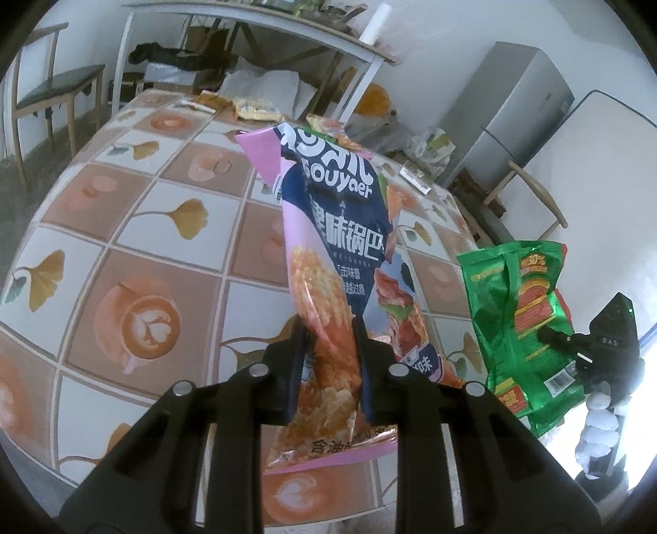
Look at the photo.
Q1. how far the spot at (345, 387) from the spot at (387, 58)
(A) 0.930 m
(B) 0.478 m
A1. (A) 0.930 m

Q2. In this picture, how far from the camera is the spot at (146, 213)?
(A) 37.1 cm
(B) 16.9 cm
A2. (B) 16.9 cm

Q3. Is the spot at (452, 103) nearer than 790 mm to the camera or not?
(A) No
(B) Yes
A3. (A) No

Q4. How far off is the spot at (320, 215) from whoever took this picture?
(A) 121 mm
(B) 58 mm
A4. (A) 121 mm

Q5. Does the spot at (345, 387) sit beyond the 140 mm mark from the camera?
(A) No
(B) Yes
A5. (A) No

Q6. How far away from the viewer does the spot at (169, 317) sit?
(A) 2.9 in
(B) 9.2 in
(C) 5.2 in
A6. (C) 5.2 in

